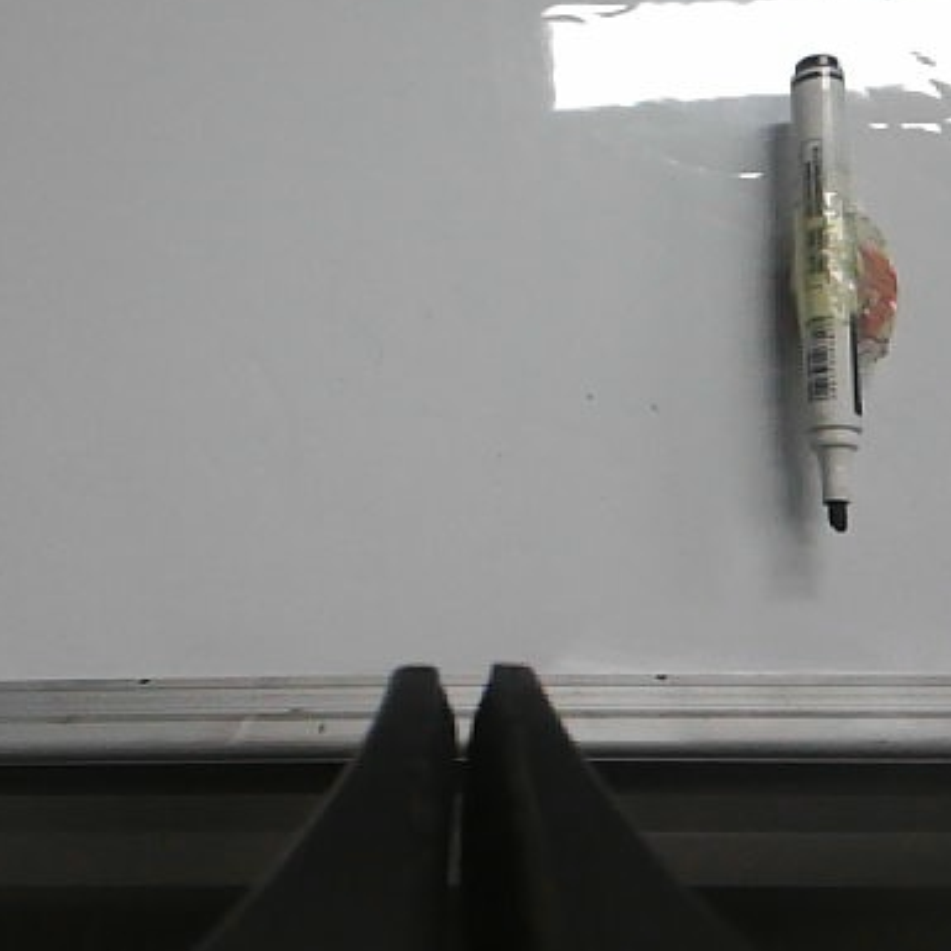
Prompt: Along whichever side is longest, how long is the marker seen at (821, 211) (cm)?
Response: 13.4 cm

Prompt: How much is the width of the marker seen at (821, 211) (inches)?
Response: 0.6 in

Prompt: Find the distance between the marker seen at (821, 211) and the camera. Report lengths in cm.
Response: 33.2 cm

